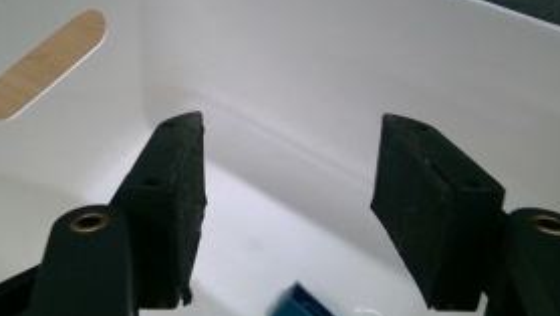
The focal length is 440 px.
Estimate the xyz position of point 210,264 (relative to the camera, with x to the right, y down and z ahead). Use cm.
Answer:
(-4.3, 6.5, 26.7)

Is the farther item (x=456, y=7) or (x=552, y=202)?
(x=552, y=202)

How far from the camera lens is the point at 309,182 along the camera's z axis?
0.959ft

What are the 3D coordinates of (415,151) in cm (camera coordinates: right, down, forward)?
(2.6, -0.1, 8.7)

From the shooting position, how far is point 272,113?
0.984 feet

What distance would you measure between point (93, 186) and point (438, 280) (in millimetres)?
261

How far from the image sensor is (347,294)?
25.7 centimetres

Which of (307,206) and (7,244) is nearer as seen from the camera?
(7,244)

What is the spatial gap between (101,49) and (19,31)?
0.175ft

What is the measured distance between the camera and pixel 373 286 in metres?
0.26

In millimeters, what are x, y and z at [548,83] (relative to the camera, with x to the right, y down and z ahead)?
(103, -29, 172)

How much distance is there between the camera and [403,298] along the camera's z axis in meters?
0.26

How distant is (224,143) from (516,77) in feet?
0.62

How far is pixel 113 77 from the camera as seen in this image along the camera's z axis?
0.893ft

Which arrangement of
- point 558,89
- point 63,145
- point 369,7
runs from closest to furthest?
point 558,89 < point 369,7 < point 63,145

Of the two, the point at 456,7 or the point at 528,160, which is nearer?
the point at 456,7

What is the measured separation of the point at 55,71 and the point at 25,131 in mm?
154

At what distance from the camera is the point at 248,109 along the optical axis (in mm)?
309

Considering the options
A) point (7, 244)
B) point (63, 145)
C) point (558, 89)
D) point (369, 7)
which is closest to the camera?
point (558, 89)

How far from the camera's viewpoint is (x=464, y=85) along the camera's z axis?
0.20 metres

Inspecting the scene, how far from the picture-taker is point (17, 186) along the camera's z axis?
240 mm

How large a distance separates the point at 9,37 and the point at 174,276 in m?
0.19

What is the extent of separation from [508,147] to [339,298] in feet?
0.40
